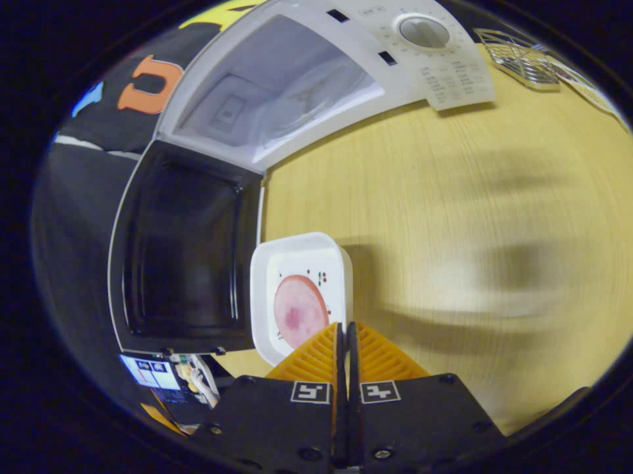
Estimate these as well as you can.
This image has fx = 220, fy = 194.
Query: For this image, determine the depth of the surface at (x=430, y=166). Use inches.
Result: 7.1 in
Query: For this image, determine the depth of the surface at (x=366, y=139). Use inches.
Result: 9.7 in
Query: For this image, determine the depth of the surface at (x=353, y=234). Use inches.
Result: 9.3 in
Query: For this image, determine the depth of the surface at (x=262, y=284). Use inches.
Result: 9.5 in
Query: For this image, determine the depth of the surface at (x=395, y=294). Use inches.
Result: 7.3 in
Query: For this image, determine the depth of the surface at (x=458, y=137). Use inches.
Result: 6.2 in
